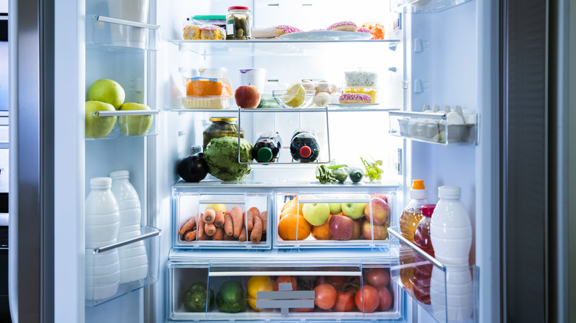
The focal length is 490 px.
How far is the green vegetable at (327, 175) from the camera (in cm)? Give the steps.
Opposite edges: (315, 176), (334, 176)
Real span ~ 7.8 cm
Span in pixels = 334 - 315 = 19 px
Distance = focal length * real span / span in pixels = 490 * 7.8 / 19 = 201.2 cm
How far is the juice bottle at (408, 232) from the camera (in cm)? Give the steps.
Opposite edges: (419, 179), (403, 284)
Real span ~ 33.3 cm
Span in pixels = sqrt((419 - 403)**2 + (284 - 179)**2) = 106 px
Distance = focal length * real span / span in pixels = 490 * 33.3 / 106 = 153.9 cm
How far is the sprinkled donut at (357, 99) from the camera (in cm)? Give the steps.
Opposite edges: (339, 98), (372, 98)
Real span ~ 13.0 cm
Span in pixels = 372 - 339 = 33 px
Distance = focal length * real span / span in pixels = 490 * 13.0 / 33 = 193.0 cm
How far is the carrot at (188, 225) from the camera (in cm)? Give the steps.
Opposite edges: (195, 217), (178, 234)
Real span ~ 9.8 cm
Span in pixels = sqrt((195 - 178)**2 + (234 - 217)**2) = 24 px
Distance = focal length * real span / span in pixels = 490 * 9.8 / 24 = 200.1 cm
